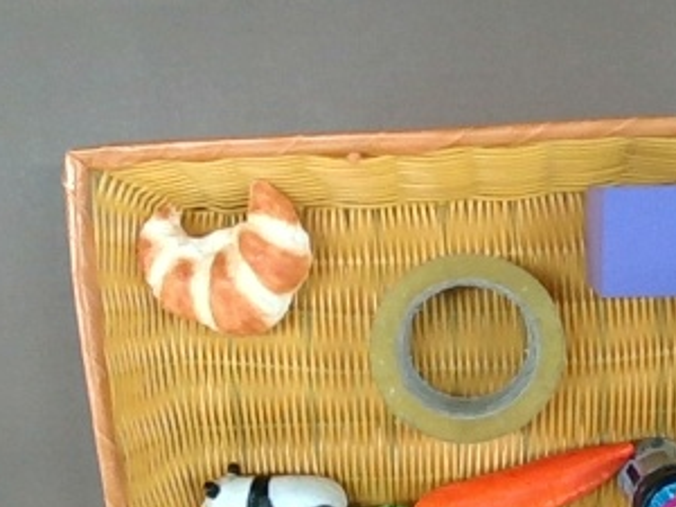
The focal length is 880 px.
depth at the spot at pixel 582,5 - 0.529 m
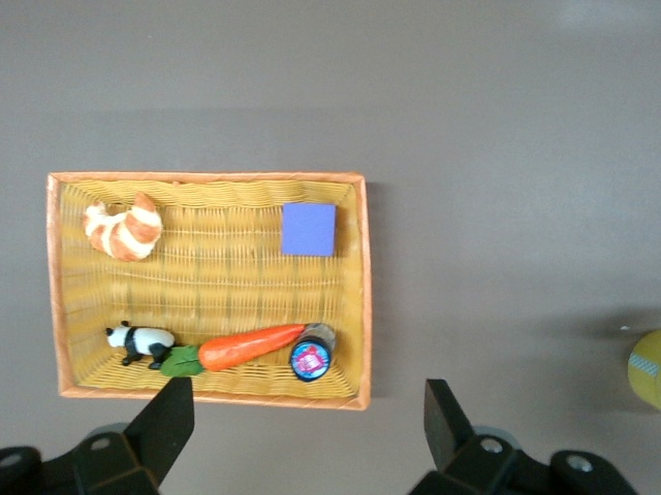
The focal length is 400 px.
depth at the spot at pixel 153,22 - 0.534 m
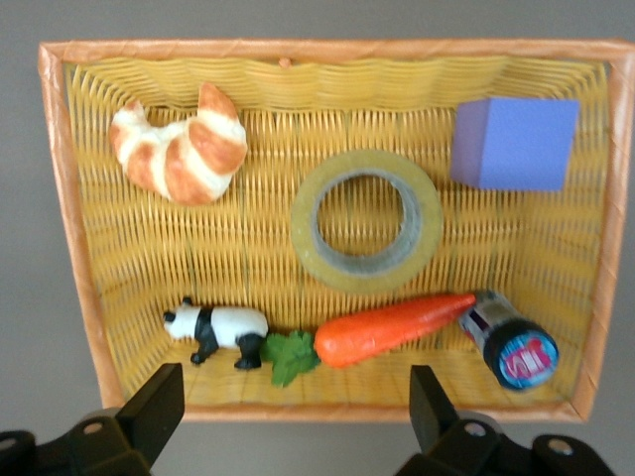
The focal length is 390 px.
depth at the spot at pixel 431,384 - 0.131 m
